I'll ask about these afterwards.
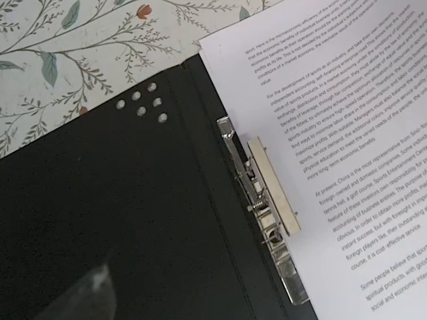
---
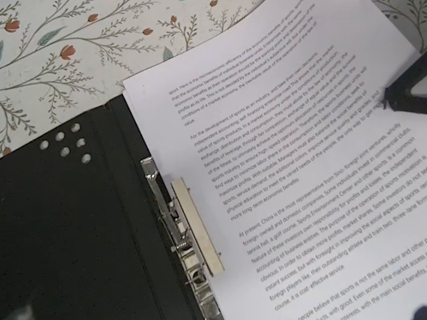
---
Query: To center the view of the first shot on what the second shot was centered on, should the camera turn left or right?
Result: Right
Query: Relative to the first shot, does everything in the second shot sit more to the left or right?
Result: Left
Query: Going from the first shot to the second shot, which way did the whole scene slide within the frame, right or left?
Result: Left
